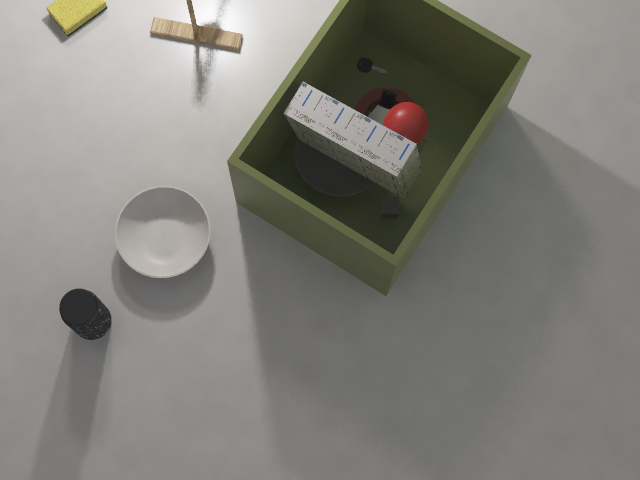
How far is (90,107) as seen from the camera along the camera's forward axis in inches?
76.86

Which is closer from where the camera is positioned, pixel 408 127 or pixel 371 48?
pixel 408 127

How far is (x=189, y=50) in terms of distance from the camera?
198.1 centimetres

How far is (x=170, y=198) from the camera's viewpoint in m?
1.892

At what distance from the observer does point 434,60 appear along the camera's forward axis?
1937 mm

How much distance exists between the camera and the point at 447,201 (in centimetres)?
191.6

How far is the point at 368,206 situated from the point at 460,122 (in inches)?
8.70

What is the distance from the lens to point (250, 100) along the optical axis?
77.11 inches

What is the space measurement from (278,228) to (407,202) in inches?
8.79

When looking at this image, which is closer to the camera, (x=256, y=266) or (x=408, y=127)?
(x=408, y=127)

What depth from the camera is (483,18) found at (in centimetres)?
200.2

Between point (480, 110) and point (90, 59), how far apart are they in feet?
2.254

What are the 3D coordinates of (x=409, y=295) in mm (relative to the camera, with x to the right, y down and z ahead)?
(149, 92, 1875)

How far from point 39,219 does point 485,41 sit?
794 millimetres

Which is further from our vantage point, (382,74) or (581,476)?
(382,74)

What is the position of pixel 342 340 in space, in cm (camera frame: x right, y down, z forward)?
(3.7, 16.5, 185.5)

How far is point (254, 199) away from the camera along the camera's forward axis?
1814 mm
